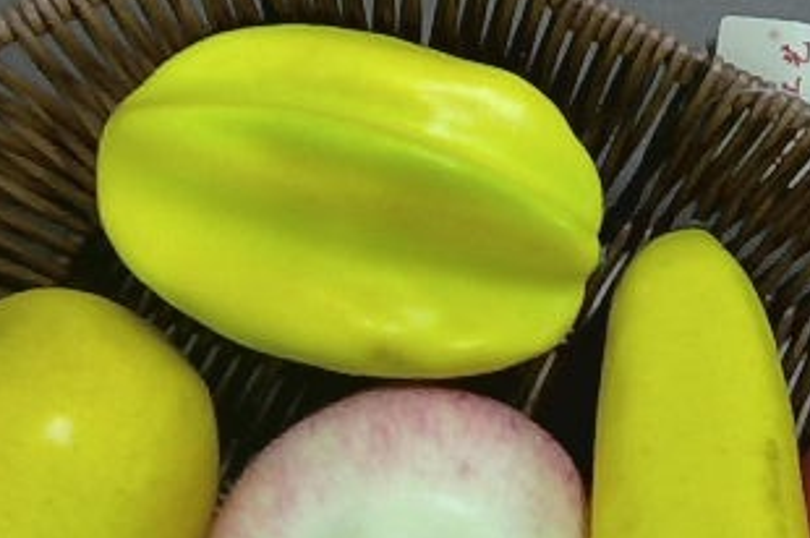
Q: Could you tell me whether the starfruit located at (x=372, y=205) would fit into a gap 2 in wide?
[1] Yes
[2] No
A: [2] No
